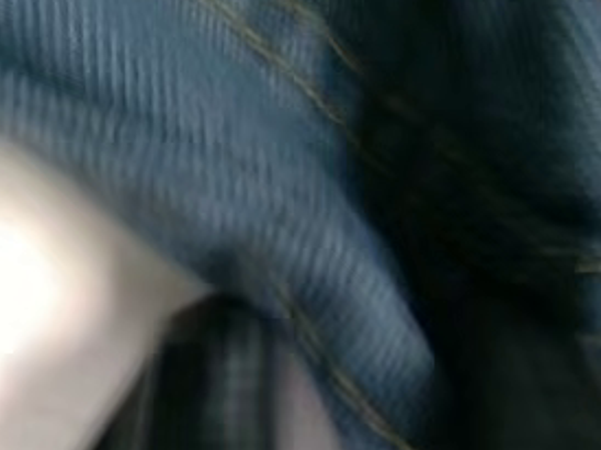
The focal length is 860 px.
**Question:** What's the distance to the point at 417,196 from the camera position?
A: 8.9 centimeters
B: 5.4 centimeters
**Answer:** A

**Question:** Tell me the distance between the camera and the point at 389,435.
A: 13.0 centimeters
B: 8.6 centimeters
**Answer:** B

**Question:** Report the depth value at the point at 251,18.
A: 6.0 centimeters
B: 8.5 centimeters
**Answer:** B

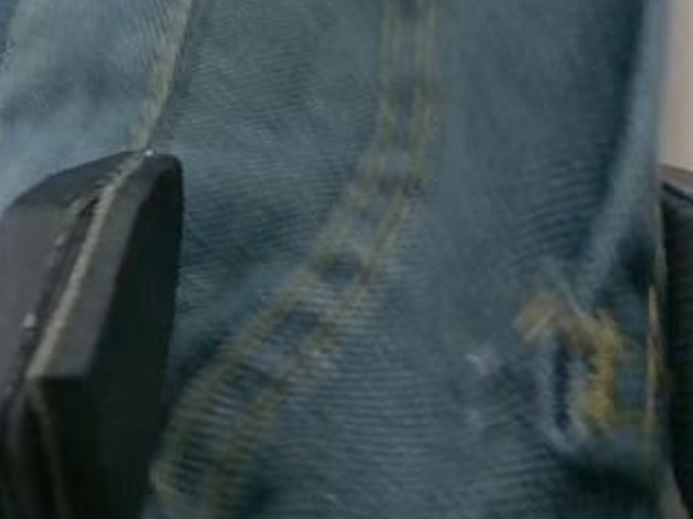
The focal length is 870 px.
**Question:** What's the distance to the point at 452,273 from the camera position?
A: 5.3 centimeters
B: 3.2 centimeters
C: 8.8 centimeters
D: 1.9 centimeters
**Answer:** C

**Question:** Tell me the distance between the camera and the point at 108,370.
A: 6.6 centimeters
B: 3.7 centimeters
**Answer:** A

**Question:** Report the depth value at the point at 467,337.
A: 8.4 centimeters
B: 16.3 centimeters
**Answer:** A

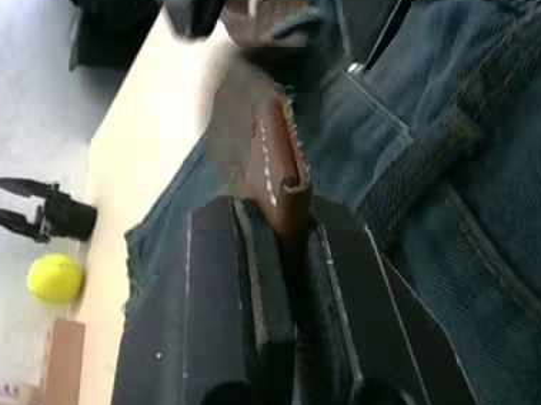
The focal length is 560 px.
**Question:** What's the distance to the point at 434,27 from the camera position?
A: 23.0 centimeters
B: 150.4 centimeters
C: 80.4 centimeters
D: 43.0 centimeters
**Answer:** A

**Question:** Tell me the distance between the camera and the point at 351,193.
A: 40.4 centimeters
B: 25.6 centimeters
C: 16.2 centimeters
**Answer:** B

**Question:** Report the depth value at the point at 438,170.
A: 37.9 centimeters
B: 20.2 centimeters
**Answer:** B

